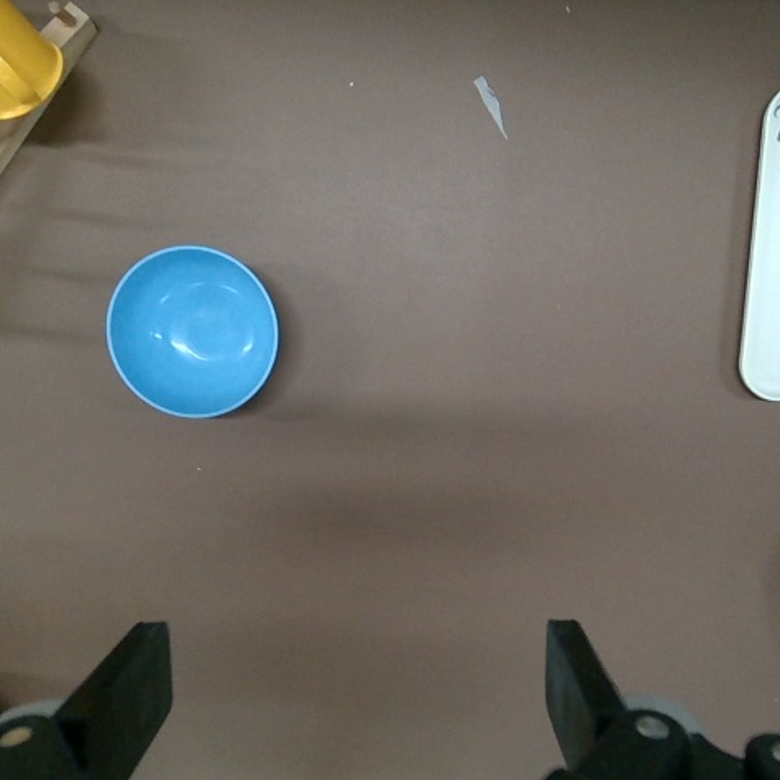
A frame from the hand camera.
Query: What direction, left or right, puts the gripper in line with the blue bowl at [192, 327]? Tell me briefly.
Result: The blue bowl at [192, 327] lies to the gripper's left.
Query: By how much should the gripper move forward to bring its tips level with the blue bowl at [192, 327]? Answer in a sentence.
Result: For the fingertips to be even with the blue bowl at [192, 327], the arm must advance 14.9 inches.
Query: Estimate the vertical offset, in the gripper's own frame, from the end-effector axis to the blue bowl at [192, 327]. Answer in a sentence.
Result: In the gripper's frame, the blue bowl at [192, 327]'s up/down displacement from the approach line is 3.3 inches up.
